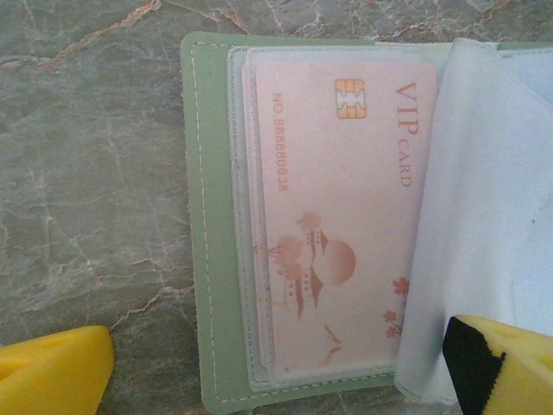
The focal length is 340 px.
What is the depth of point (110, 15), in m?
0.10
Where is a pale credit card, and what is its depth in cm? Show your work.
Pixel: (344, 127)
Edge pixels: (345, 62), (355, 371)
Span in the image = √((355 - 345)² + (371 - 62)²) = 309 px
Physical span ≈ 8.8 cm
Depth = focal length × physical span / span in the image = 340 × 8.8 / 309 = 9.7 cm
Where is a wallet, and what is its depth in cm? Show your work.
Pixel: (365, 173)
Edge pixels: (367, 40), (367, 386)
Span in the image = 386 - 40 = 346 px
Physical span ≈ 10.3 cm
Depth = focal length × physical span / span in the image = 340 × 10.3 / 346 = 10.1 cm
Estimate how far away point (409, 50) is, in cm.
10.2
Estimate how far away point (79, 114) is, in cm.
9.8
